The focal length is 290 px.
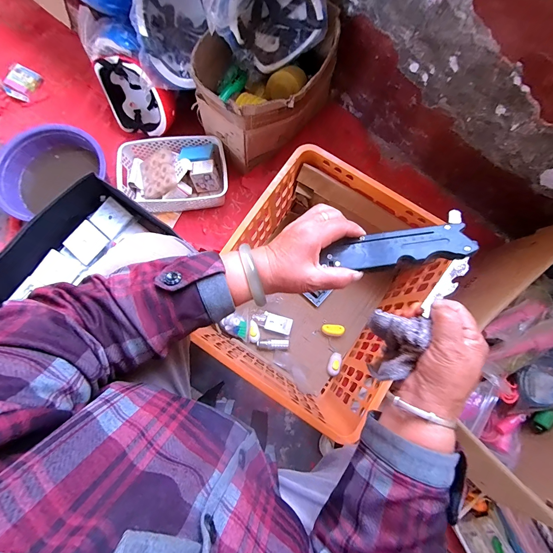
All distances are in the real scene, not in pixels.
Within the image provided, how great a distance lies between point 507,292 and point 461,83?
477 millimetres

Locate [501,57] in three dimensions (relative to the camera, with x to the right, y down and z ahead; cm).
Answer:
(44.3, -43.1, 56.3)

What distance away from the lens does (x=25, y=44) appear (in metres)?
0.986

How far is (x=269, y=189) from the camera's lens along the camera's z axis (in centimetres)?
59.0

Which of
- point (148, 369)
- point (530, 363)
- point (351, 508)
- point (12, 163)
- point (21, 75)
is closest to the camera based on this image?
point (351, 508)

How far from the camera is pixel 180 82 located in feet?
2.517

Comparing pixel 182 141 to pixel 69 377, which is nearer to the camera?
pixel 69 377

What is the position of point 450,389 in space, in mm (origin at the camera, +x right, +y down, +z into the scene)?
(155, 101, 255)

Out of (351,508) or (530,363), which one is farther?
(530,363)

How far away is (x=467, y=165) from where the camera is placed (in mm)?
806

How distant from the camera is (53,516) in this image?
16.1 cm

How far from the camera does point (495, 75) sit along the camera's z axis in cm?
59.4

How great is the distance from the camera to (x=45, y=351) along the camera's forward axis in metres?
0.232

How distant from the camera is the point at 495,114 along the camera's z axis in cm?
65.0

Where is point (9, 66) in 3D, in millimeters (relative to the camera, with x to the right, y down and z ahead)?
(-889, -698, 951)

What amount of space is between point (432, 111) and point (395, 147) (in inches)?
6.71

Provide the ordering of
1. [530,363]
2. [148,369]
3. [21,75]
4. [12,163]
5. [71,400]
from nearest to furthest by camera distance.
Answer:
1. [71,400]
2. [148,369]
3. [530,363]
4. [12,163]
5. [21,75]

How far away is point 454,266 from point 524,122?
1.895 feet

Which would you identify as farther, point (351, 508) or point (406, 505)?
point (351, 508)

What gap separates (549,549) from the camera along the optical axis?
0.654 m

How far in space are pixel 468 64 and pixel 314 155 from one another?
0.382 meters

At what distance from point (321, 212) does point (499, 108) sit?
62.2cm

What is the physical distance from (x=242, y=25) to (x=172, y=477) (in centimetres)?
86.9
